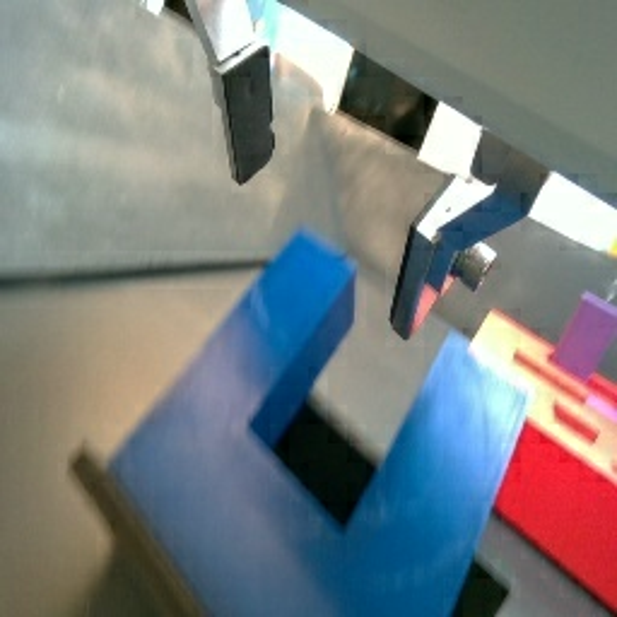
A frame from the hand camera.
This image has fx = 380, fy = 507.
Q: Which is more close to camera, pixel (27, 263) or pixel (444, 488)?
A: pixel (444, 488)
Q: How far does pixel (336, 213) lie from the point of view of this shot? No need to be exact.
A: 60 cm
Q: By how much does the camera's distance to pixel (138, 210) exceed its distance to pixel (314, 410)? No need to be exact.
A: 14 cm
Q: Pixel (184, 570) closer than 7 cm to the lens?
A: no
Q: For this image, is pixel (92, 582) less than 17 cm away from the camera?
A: yes
